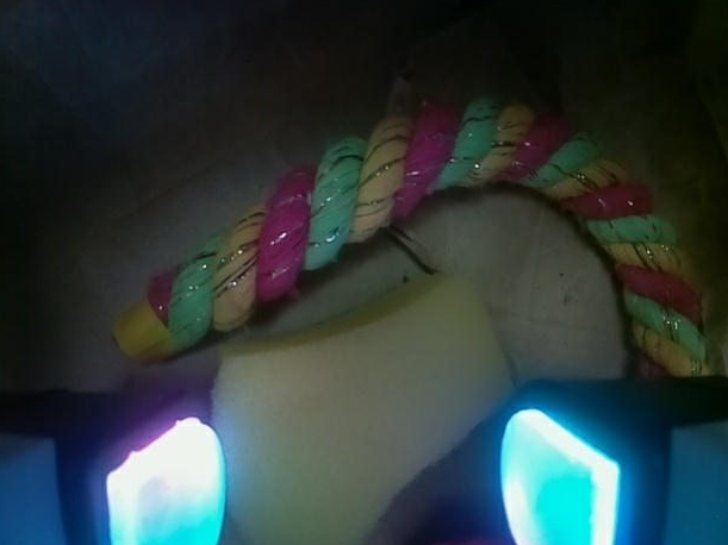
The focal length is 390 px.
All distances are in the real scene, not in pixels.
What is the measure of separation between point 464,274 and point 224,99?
0.223ft

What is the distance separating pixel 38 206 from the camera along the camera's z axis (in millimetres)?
74

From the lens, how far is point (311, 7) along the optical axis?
8.1cm

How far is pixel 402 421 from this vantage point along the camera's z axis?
85 mm

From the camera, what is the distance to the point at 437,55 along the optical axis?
0.09m

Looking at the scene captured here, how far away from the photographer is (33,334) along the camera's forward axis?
7.4 centimetres

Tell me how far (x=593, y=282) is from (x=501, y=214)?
36mm

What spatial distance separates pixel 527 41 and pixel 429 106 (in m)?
0.04

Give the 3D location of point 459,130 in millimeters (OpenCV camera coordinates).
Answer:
(18, -27, 76)

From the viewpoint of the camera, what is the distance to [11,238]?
0.07 metres

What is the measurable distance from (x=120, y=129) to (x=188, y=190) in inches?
0.70

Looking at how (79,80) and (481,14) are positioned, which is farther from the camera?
(481,14)

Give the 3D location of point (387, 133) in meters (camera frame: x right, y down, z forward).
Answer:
(0.004, -0.025, 0.071)

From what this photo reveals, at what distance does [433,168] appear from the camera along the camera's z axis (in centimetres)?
7.3

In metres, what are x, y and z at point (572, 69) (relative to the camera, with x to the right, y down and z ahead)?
(0.051, -0.049, 0.093)

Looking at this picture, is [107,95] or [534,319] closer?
[107,95]

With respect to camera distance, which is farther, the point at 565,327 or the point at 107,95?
the point at 565,327

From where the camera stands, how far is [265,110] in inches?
3.34

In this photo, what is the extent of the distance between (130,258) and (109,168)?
0.02 m

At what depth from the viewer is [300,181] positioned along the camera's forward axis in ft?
0.23

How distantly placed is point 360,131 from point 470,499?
89mm
